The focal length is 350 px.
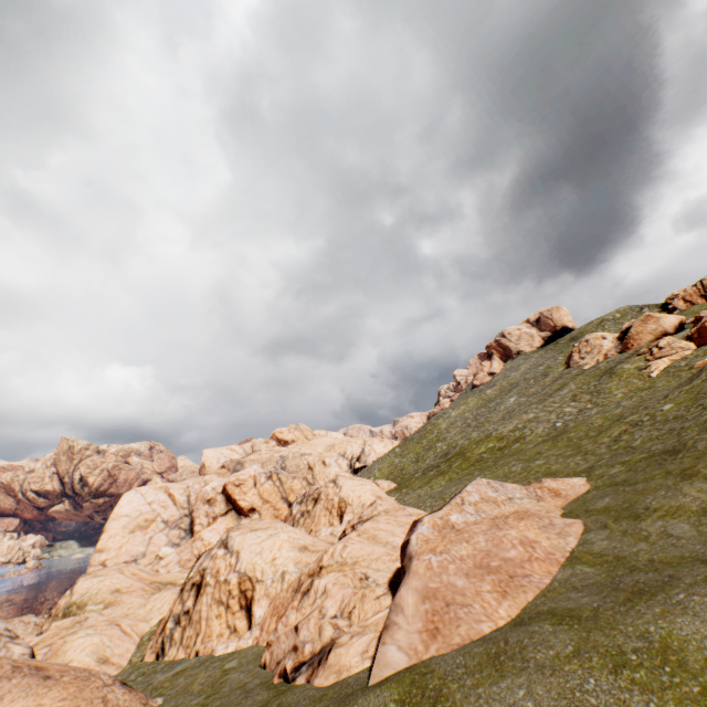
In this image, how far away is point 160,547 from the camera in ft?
240

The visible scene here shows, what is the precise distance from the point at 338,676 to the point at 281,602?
9.73m

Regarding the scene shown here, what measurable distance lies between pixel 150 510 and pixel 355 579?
81803 mm

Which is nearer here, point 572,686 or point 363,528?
point 572,686

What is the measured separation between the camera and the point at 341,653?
10.1 metres

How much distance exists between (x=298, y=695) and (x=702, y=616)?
9.26m

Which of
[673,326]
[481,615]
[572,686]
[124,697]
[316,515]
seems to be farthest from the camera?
[673,326]

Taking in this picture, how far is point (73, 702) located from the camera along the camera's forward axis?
11859mm

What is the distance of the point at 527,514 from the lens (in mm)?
14359

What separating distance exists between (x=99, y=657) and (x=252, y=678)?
670 inches

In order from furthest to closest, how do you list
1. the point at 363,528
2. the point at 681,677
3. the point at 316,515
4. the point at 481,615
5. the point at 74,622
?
the point at 316,515 → the point at 74,622 → the point at 363,528 → the point at 481,615 → the point at 681,677

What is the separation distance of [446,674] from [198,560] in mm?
27763

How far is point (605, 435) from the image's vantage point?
27844 mm

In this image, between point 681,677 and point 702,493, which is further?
point 702,493

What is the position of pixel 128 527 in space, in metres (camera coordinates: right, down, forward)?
(-47.14, 36.48, 74.12)

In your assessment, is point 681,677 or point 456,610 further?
point 456,610

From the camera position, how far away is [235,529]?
25406mm

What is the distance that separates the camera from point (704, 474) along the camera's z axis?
39.9 feet

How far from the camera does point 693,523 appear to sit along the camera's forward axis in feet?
31.0

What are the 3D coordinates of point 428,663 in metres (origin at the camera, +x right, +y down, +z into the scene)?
(1.43, 5.96, 6.80)

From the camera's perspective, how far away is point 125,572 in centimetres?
3791

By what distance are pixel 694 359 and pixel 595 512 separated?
43783 mm

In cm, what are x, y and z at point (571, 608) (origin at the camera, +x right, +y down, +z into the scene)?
(433, 506, 702)
